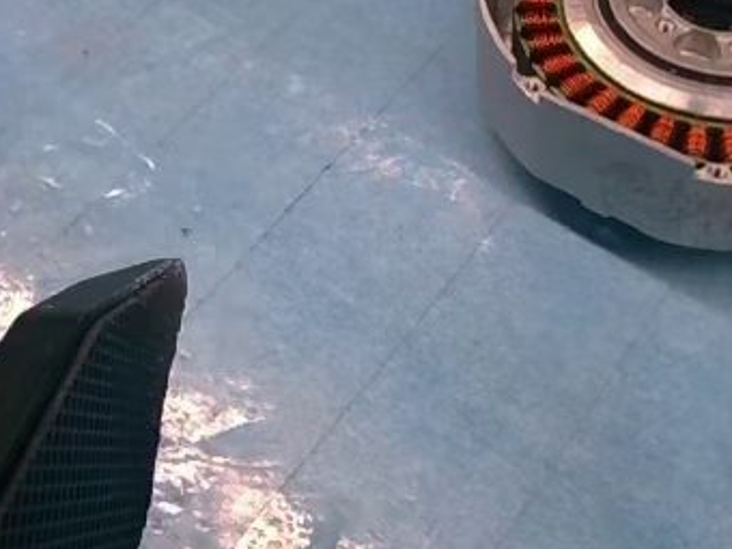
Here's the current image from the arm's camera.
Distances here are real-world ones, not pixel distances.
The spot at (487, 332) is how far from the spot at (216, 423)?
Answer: 0.055 meters.
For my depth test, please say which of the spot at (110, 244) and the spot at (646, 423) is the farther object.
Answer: The spot at (110, 244).
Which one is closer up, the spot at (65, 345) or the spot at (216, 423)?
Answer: The spot at (65, 345).
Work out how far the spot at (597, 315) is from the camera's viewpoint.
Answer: 0.167 meters.
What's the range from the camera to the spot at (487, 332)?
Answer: 0.168 meters.
